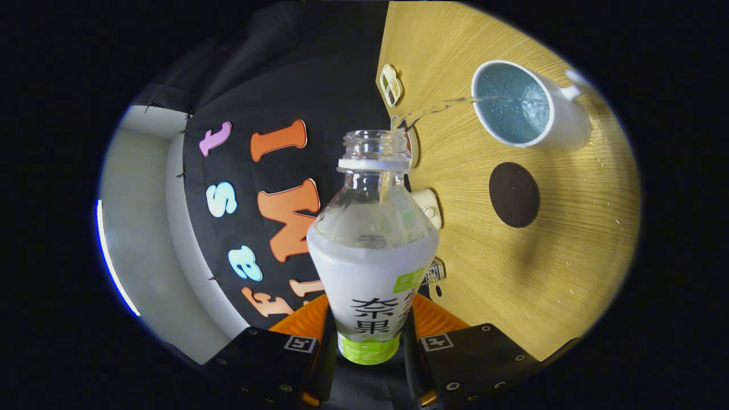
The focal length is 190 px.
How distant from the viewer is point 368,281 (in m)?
0.07

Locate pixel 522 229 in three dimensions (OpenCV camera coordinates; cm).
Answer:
(20.5, 2.7, 18.7)

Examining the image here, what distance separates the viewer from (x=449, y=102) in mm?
256

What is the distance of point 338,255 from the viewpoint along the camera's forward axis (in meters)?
0.07

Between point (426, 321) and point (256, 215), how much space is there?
862mm

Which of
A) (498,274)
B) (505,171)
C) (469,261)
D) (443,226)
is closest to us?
(505,171)

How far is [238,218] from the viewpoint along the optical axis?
75.7 cm

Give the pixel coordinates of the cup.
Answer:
[527,105]

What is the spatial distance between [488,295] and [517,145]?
33.7 centimetres

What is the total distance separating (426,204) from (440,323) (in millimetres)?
377

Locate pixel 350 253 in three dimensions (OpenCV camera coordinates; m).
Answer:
(-0.007, 0.017, 0.066)

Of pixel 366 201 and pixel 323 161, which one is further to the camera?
pixel 323 161

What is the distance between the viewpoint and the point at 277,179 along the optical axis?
721 millimetres

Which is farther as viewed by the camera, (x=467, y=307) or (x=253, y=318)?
(x=253, y=318)

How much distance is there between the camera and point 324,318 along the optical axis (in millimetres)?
96

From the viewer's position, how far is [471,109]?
21.3cm

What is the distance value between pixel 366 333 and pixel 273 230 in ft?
2.59

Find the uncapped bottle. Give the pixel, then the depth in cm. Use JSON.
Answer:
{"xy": [370, 250], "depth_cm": 6.6}

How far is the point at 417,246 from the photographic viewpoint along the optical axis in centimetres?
7.0
